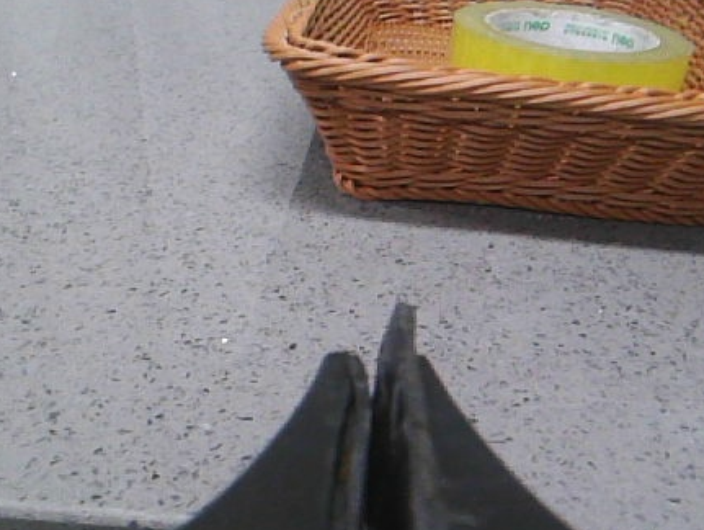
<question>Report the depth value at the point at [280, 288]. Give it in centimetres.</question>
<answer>27.5</answer>
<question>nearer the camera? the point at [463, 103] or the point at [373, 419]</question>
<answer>point at [373, 419]</answer>
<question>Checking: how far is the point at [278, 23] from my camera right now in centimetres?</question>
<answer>32.3</answer>
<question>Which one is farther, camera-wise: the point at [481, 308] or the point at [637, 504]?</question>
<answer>point at [481, 308]</answer>
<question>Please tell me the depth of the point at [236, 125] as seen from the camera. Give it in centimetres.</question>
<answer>40.5</answer>
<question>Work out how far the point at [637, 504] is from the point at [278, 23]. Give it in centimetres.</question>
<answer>22.3</answer>
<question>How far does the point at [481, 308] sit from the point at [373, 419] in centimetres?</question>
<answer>16.9</answer>
